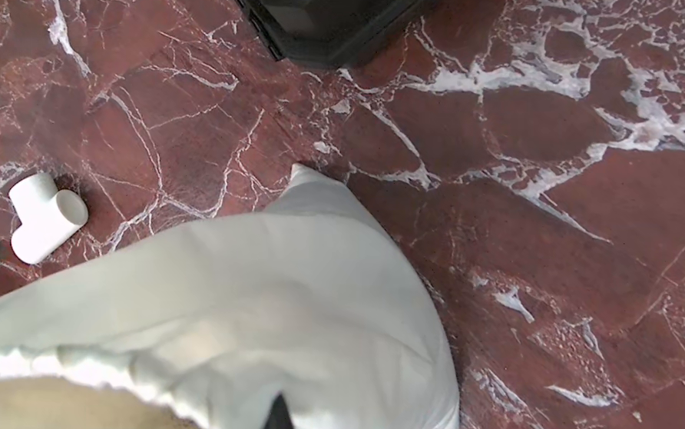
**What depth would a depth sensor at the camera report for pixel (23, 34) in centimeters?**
44 centimeters

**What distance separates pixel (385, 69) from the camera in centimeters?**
38 centimeters

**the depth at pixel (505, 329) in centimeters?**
38 centimeters

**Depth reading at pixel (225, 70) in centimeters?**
40 centimeters

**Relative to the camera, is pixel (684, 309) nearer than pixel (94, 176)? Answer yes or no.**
Yes

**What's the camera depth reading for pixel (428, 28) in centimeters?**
37 centimeters

